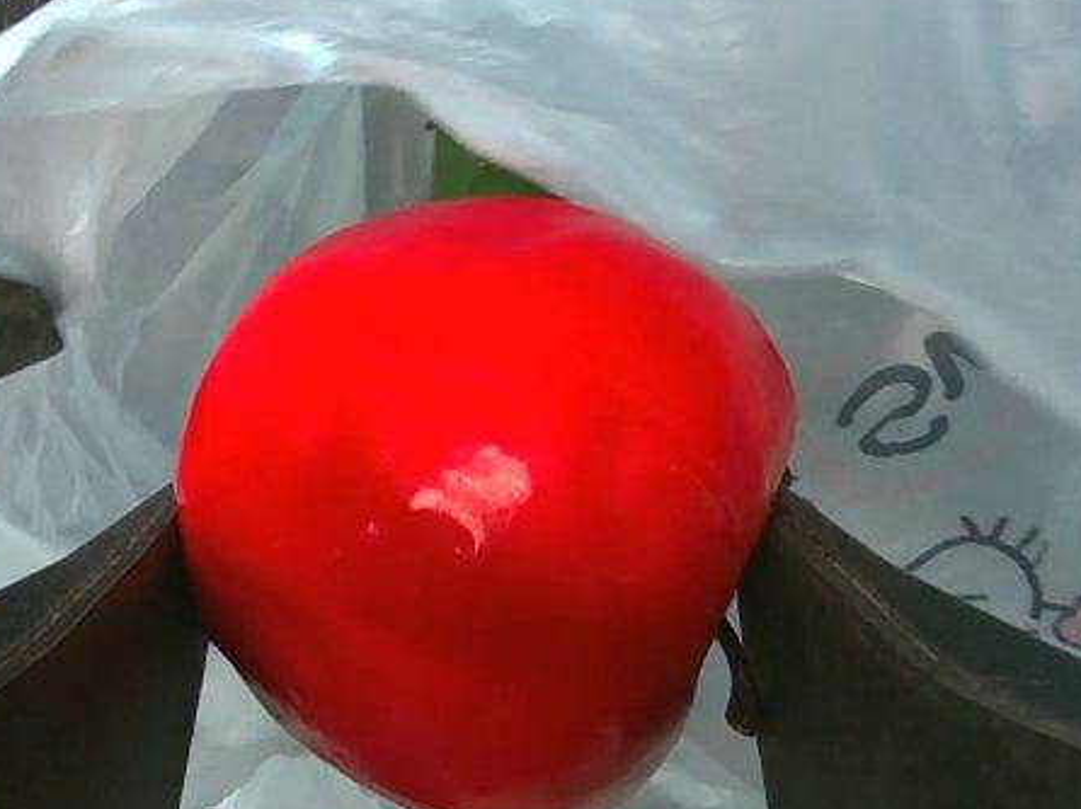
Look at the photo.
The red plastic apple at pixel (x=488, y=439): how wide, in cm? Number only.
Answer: 6
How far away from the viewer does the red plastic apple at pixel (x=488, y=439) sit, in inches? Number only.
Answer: 4
